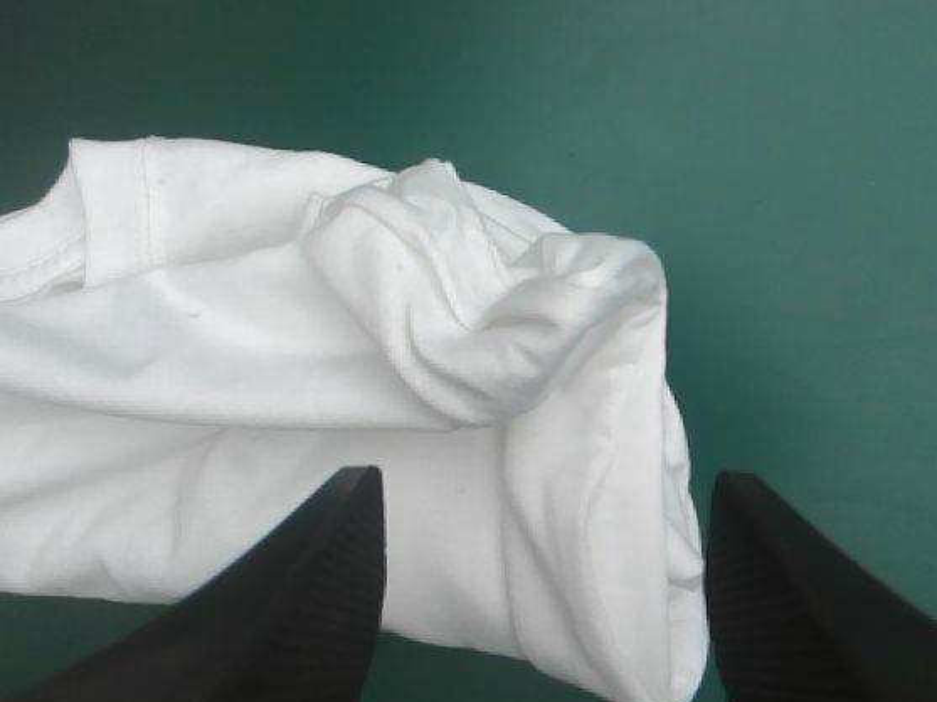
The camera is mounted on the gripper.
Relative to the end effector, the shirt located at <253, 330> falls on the left.
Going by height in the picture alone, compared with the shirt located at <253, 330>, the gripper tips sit lower.
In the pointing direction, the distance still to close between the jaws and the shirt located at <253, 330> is 8.4 cm.
